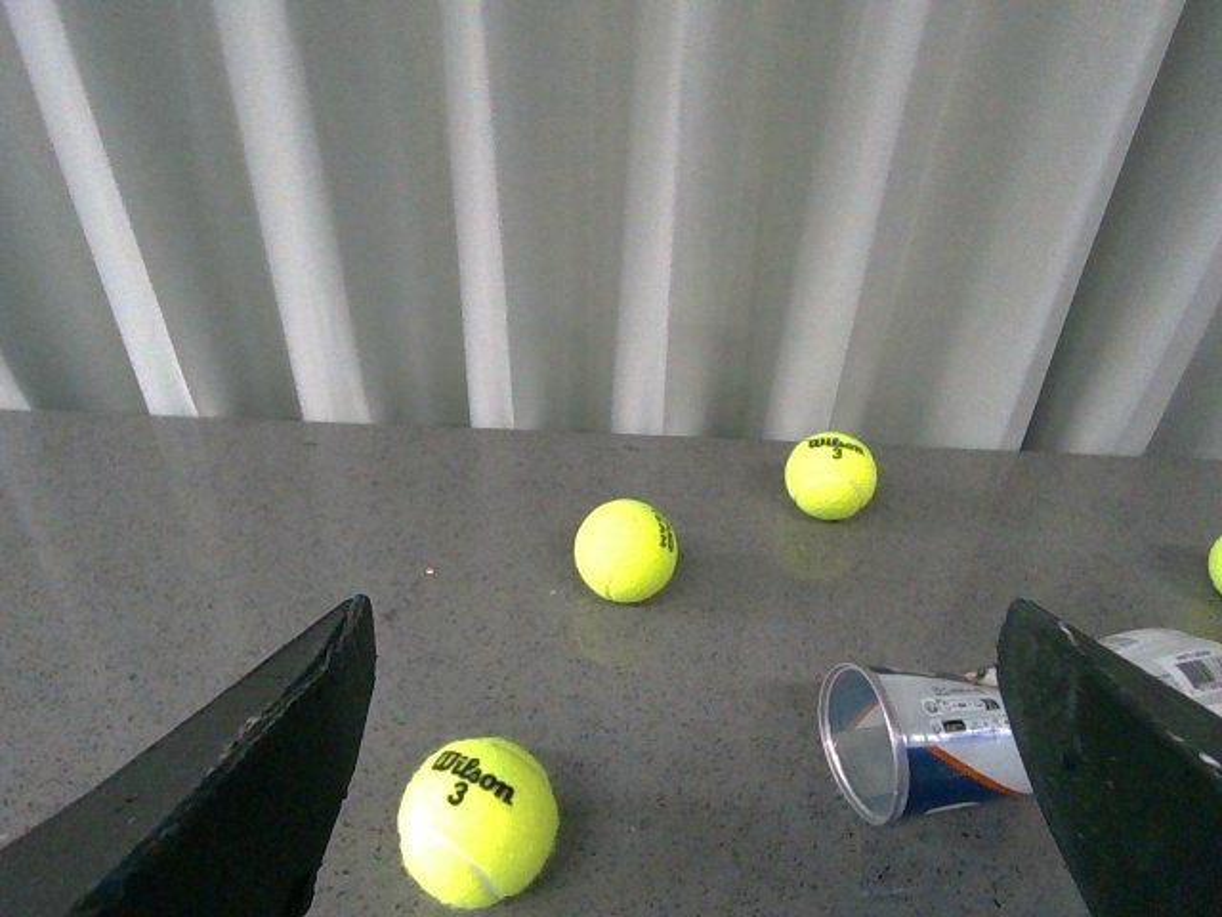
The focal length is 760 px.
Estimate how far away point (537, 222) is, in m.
0.607
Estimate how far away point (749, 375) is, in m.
0.702
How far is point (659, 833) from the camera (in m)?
0.368
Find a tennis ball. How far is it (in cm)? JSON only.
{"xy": [478, 810], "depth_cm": 30.8}
